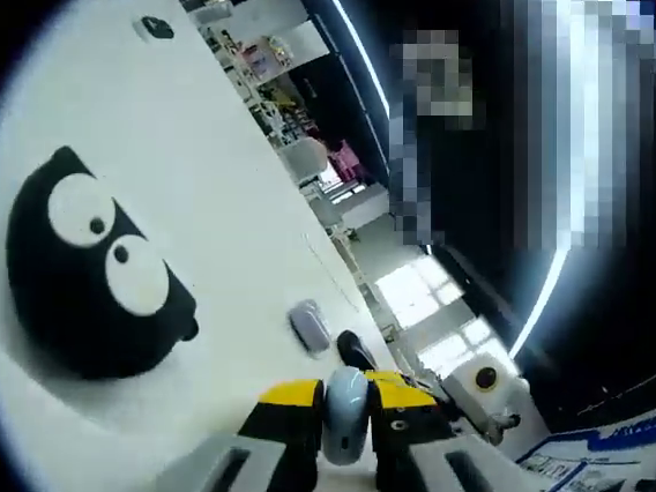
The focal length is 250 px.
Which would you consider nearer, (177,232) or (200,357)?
(200,357)

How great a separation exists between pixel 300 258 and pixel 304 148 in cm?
227.4

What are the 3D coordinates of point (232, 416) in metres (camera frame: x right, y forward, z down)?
(-0.044, 0.083, 0.074)

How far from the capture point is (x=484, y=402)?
15.7cm

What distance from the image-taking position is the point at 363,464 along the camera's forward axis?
145 millimetres

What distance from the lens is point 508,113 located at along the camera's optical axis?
164.7 cm

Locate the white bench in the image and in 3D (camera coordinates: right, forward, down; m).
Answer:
(214, 192), at (-0.103, 0.200, -0.050)

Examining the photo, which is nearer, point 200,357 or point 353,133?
point 200,357

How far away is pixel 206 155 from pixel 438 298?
5127mm

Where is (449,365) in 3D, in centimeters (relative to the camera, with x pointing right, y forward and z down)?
(224.2, 369.5, 219.6)

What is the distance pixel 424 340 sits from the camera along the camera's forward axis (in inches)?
165.97

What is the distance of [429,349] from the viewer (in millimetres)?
4051

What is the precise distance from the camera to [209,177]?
0.667ft

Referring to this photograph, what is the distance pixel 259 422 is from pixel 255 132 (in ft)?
2.572

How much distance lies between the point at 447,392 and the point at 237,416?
8.31 inches

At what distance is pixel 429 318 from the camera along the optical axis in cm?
444.3

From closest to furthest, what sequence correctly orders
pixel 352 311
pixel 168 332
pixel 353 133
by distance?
1. pixel 168 332
2. pixel 352 311
3. pixel 353 133

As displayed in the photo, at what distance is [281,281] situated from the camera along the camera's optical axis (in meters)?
0.251
